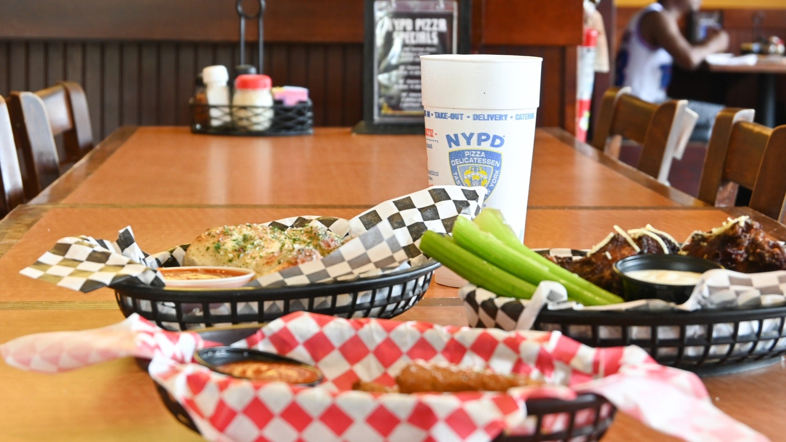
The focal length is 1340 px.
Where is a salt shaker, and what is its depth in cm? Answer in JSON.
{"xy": [217, 94], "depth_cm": 217.1}
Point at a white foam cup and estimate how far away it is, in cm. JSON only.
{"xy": [482, 127], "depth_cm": 94.2}
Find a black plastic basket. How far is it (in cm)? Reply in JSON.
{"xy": [537, 408], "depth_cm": 63.5}
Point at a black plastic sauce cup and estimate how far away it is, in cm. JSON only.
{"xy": [659, 264], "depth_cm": 83.3}
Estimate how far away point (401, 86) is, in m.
2.208
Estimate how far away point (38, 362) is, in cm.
71.7
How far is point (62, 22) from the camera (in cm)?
294.1
